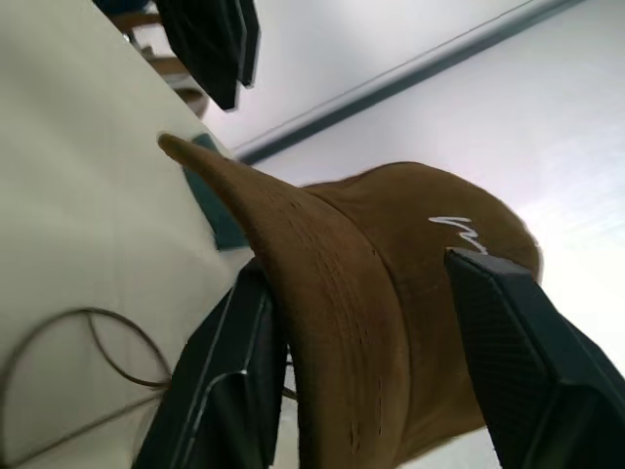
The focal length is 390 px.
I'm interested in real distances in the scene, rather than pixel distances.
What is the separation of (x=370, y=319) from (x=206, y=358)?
4.8 cm

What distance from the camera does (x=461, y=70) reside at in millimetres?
873

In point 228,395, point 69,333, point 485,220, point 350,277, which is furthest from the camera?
point 69,333

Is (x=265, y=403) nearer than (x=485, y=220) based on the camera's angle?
Yes

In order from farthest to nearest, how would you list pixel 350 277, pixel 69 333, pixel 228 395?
pixel 69 333 > pixel 350 277 > pixel 228 395

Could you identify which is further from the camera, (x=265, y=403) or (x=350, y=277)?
(x=350, y=277)

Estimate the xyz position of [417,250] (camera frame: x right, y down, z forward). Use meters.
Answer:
(0.040, 0.006, 0.140)

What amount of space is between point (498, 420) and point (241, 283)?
56 mm

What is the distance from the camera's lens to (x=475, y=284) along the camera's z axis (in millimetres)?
83

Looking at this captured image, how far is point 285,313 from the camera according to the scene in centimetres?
7.1

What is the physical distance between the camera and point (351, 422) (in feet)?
0.26

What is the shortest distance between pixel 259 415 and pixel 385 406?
44 millimetres

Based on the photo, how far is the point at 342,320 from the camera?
3.19 inches

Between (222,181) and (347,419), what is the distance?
5.6 centimetres

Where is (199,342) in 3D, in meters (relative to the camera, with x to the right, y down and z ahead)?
(-0.018, 0.018, 0.064)

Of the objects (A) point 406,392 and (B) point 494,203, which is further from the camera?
(B) point 494,203

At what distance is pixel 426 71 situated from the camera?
2.960 feet

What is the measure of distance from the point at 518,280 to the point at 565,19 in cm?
104.5

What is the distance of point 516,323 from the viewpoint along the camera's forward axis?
0.07 metres

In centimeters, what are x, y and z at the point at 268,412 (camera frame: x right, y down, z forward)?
(-0.7, 3.2, 7.0)

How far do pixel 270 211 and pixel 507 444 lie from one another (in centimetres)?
6.5

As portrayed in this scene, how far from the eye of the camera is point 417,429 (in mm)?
120

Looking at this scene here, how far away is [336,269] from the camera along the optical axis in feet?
0.29
